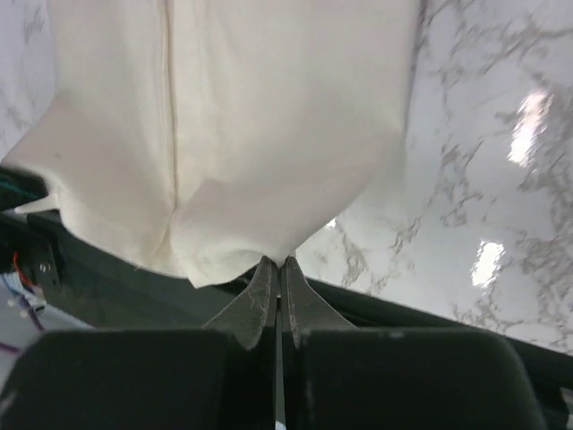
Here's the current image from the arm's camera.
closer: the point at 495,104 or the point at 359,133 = The point at 495,104
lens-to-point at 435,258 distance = 19cm
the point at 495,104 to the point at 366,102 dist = 6cm
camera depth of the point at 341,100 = 18cm
